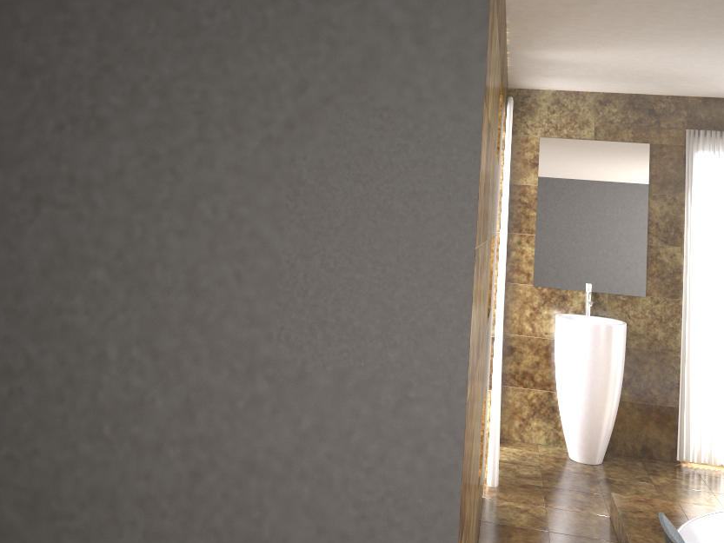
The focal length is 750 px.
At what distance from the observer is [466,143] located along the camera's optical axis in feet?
5.89

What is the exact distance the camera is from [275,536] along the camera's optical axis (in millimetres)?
1941

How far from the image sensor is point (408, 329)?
6.07 feet

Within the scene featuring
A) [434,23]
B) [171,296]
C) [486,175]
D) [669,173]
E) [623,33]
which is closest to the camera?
[434,23]

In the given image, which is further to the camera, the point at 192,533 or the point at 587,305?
the point at 587,305

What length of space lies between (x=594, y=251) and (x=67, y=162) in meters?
4.20

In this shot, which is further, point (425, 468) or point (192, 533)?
point (192, 533)

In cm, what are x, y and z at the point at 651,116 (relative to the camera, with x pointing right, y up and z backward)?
(209, 109, -529)

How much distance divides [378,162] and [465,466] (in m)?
0.76

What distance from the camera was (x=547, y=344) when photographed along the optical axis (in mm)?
5541

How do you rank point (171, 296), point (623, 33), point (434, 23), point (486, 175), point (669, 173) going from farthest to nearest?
point (669, 173), point (623, 33), point (486, 175), point (171, 296), point (434, 23)

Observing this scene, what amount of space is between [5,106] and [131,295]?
0.64 meters

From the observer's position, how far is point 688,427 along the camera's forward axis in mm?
5334

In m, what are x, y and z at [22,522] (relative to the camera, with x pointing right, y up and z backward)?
(-0.85, -0.61, -2.07)

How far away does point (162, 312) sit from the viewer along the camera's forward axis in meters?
1.97

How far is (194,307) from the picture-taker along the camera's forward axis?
1953mm

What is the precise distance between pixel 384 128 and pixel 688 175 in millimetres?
4086

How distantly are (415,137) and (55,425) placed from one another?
1.17 metres

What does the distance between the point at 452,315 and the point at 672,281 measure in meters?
4.02

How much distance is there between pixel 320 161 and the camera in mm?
1868

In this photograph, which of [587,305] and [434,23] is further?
[587,305]

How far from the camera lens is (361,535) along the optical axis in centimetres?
190

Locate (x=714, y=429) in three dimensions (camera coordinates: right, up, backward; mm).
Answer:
(2340, -1018, -5314)
